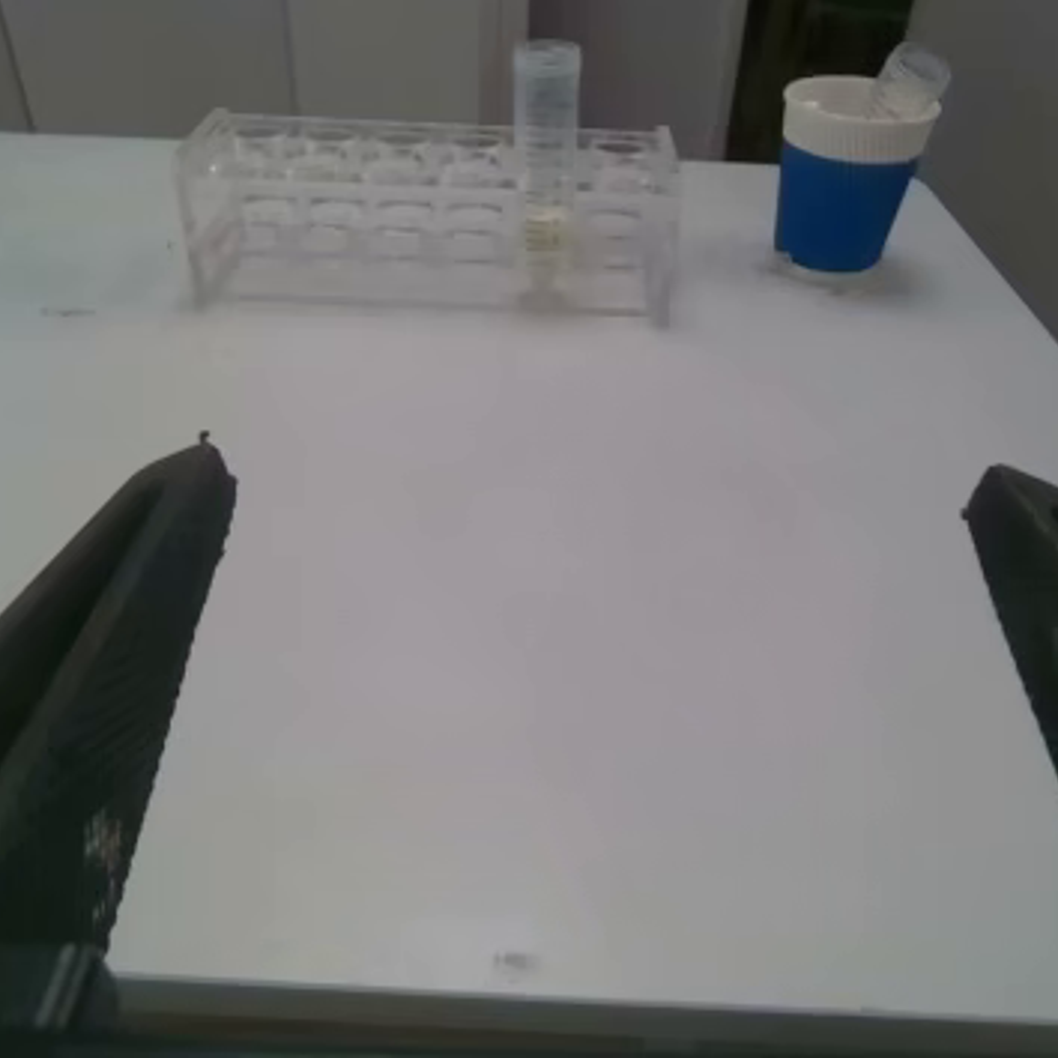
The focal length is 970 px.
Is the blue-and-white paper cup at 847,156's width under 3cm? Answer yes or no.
no
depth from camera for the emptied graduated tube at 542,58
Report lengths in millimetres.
428
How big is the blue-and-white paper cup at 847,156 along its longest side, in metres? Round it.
0.10
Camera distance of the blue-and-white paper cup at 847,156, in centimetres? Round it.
48
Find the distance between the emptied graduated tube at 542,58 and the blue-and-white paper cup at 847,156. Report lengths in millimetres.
162
